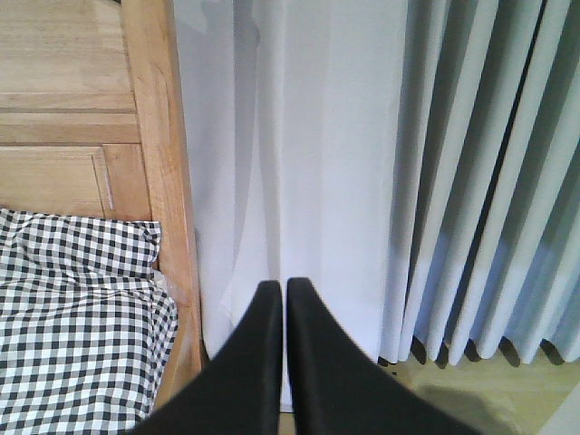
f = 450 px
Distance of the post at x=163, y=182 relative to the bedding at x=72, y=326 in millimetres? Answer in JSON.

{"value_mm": 266}

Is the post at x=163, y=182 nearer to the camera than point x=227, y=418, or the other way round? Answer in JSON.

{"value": "point x=227, y=418"}

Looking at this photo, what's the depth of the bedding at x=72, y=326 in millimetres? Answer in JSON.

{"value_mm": 644}

